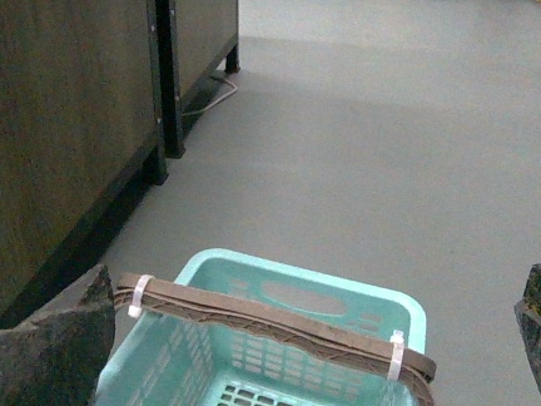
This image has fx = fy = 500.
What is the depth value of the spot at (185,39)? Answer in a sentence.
The spot at (185,39) lies at roughly 109.6 cm from the camera.
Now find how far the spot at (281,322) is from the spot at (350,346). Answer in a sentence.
The segment joining the spot at (350,346) and the spot at (281,322) has a length of 5.2 cm.
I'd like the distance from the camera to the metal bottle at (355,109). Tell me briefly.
The camera can't see the metal bottle from here.
